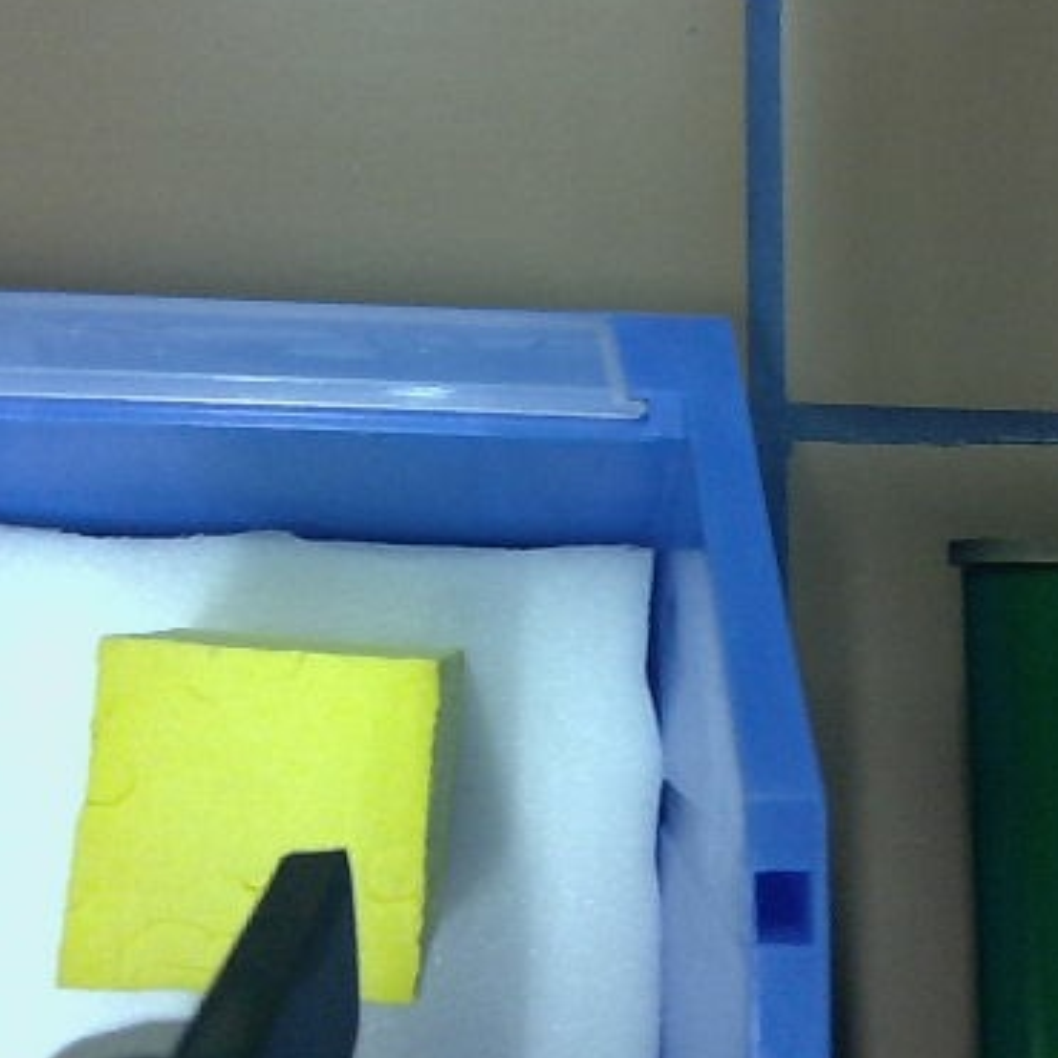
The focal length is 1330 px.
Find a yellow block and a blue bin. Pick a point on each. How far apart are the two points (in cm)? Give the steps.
Yellow block: pixel (242, 755), depth ≈ 24.3 cm
Blue bin: pixel (38, 411), depth ≈ 26.5 cm
Gap across the image ≈ 7.9 cm
Depth gap = 26.5 - 24.3 = 2.2 cm
Straight-line distance = √(gap across the image² + depth gap²) = √(7.9² + 2.2²) = 8.2 cm
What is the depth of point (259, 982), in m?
0.115
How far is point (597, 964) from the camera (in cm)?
28.7
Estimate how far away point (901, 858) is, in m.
0.328
